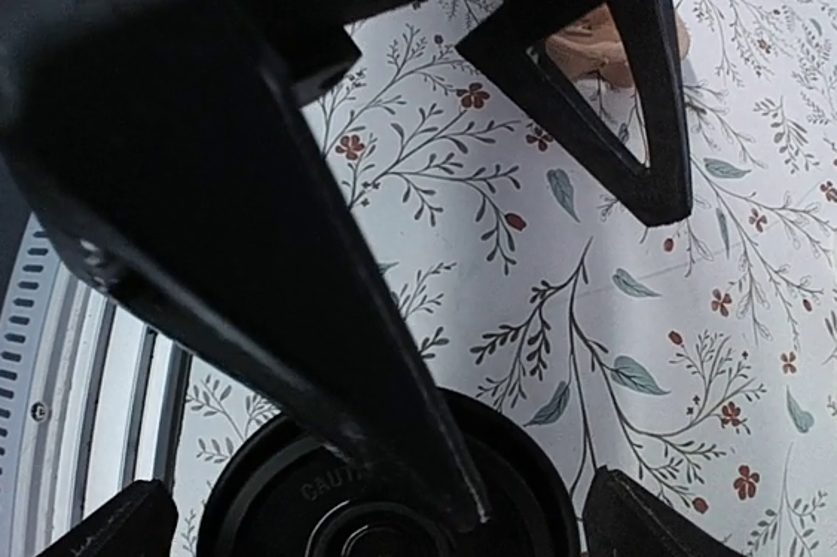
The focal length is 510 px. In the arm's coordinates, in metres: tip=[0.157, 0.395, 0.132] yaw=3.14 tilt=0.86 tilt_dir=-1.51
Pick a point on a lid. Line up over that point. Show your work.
Lid: at (338, 536)
Going straight down, the gripper lands at: (378, 508)
Offset right in the picture ≈ -0.009 m
Offset up in the picture ≈ -0.006 m
Picture right, in the arm's axes = (cos(yaw), sin(yaw)) = (cos(3.14), sin(3.14)) = (-1.000, 0.002)
Picture up, in the arm's axes = (-sin(yaw), cos(yaw)) = (-0.002, -1.000)
Move = offset right · picture right + offset up · picture up = -0.009 · (-1.000, 0.002) + (-0.006) · (-0.002, -1.000) = (0.009, 0.006) m
Goal = tip + move = (0.157, 0.395) + (0.009, 0.006) = (0.166, 0.401) m
Length of the move = √(0.009² + 0.006²) = 0.011 m
Already lined up (within 0.02 m)? 0.011 < 0.02, so yes
